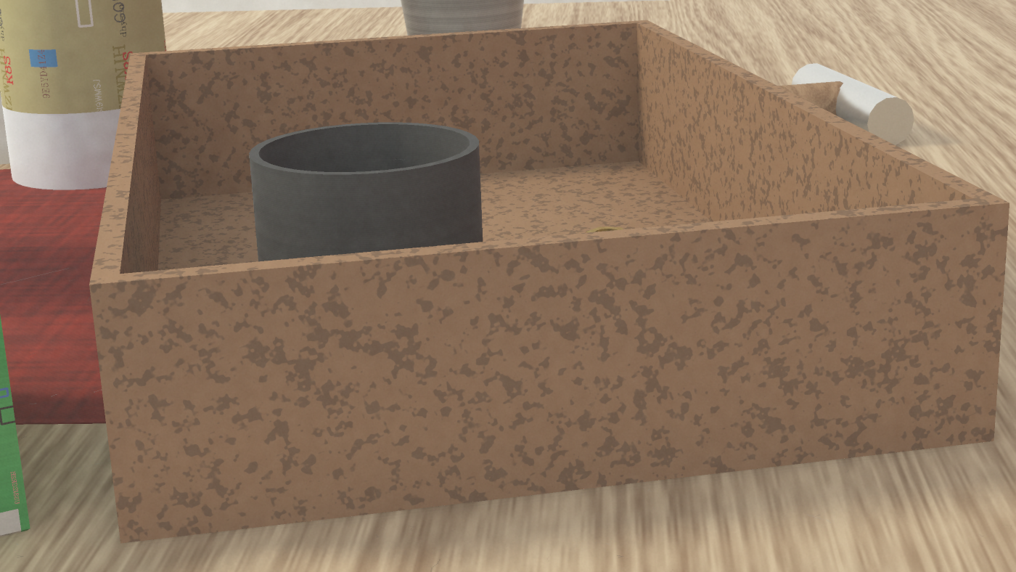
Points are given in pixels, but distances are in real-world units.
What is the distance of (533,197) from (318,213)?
0.978 ft

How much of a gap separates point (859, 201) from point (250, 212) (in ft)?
1.054

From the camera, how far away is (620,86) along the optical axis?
81.5cm

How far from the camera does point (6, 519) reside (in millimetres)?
442

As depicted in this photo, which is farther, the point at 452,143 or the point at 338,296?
the point at 452,143

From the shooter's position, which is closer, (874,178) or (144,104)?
(874,178)

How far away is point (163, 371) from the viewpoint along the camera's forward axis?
425 mm

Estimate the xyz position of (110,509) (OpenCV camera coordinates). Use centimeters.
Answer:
(-11.5, 6.5, 45.9)

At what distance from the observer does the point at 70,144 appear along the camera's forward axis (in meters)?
0.816

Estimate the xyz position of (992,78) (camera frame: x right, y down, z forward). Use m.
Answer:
(0.313, -0.134, 1.025)

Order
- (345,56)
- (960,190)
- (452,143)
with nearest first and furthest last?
1. (960,190)
2. (452,143)
3. (345,56)

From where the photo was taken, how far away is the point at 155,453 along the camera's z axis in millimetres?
431

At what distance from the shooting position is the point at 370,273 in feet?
1.404

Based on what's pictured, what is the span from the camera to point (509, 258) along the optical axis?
43.4 cm

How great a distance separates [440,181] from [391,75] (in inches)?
12.57

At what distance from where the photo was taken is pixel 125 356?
422 millimetres

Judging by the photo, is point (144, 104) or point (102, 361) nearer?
point (102, 361)

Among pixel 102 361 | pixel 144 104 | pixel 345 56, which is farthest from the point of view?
pixel 345 56

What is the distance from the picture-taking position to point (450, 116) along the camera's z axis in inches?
31.57

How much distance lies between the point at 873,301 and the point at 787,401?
0.038m

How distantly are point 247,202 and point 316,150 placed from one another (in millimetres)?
249

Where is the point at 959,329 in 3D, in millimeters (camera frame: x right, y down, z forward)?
(134, 13, 469)

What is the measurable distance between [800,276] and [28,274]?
369mm
